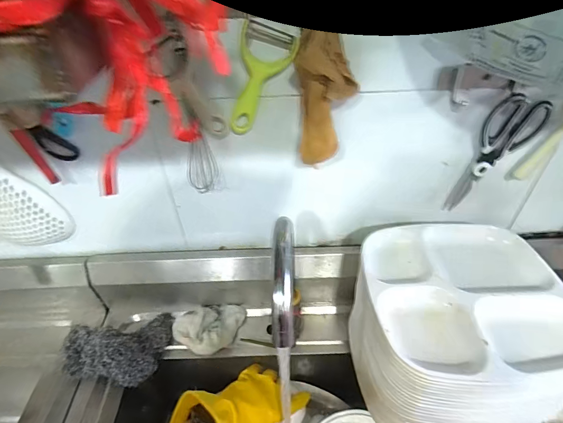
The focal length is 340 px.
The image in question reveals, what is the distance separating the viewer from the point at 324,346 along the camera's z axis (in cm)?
60.9

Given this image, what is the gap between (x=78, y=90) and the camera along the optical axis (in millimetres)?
149

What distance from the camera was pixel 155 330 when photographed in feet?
2.04

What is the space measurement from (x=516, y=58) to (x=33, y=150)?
0.58 m

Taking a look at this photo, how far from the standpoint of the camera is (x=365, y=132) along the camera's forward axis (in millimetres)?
487

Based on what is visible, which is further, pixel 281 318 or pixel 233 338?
pixel 233 338

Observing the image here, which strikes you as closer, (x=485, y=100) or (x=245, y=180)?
(x=485, y=100)

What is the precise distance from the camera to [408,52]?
0.41m

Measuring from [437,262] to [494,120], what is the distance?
21.1 cm

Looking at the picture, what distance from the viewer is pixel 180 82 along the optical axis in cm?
41.6

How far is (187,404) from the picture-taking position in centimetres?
45.7

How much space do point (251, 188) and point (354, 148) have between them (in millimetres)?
176

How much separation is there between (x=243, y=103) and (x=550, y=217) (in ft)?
1.87

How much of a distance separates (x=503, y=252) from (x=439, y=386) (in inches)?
8.95

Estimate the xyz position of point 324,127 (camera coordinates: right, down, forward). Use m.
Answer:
(0.052, -0.103, 0.414)

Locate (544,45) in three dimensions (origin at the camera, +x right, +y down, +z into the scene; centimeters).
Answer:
(21.0, -13.2, 27.1)

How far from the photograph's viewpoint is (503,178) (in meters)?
0.54

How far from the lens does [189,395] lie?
0.46m

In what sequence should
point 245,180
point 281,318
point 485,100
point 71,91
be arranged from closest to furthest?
point 71,91 < point 281,318 < point 485,100 < point 245,180

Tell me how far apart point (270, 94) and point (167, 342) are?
1.553 ft

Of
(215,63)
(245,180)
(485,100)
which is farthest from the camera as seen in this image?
(245,180)

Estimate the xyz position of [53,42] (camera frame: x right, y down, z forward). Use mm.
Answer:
(-87, -65, 130)

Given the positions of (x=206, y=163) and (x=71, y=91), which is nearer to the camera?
(x=71, y=91)
